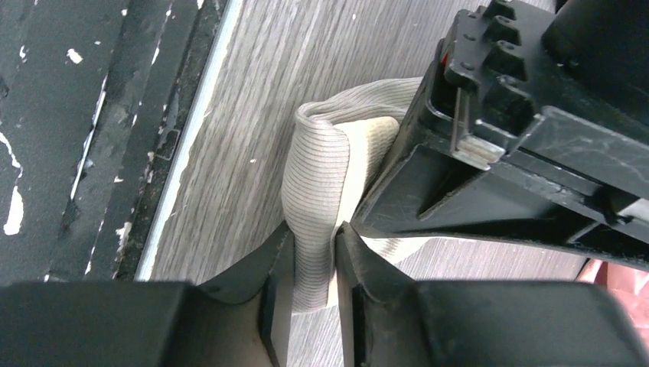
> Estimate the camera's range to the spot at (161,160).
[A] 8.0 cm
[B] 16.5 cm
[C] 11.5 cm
C
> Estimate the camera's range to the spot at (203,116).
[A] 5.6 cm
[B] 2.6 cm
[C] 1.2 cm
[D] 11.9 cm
D
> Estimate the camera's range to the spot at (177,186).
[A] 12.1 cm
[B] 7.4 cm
A
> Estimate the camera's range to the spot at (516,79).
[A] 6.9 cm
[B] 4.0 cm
A
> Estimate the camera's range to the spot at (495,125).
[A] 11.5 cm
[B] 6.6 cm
B
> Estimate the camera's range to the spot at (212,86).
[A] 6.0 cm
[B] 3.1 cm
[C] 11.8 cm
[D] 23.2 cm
C
